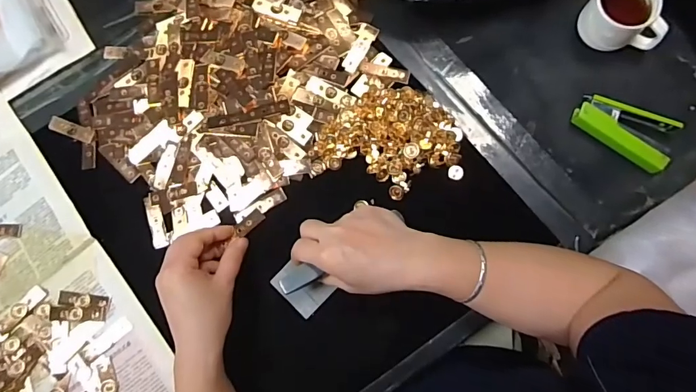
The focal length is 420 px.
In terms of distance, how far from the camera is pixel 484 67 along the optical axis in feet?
1.576

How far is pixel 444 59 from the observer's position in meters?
0.484

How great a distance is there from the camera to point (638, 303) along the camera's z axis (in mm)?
339

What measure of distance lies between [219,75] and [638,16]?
446mm

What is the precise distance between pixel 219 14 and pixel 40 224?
31.4 centimetres

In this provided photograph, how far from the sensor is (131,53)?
0.503m

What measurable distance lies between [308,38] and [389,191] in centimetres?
20.4

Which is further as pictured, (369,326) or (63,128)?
(63,128)

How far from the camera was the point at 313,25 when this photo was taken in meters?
0.496

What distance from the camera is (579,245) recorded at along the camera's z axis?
43.7 centimetres

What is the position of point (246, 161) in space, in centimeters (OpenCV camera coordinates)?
(-11.3, -3.8, 47.0)

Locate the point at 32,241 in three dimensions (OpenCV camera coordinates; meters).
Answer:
(-0.354, 0.051, 0.473)

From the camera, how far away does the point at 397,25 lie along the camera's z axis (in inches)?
19.41

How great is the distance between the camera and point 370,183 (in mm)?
461

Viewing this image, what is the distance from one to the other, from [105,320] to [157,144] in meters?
0.200

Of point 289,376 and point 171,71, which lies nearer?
point 289,376

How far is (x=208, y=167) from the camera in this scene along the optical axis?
472mm

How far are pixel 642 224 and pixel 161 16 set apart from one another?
73.9 centimetres

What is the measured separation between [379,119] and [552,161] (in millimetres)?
192

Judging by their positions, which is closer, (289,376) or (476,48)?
(289,376)

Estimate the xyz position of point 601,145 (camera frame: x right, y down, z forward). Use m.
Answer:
(0.273, -0.054, 0.454)
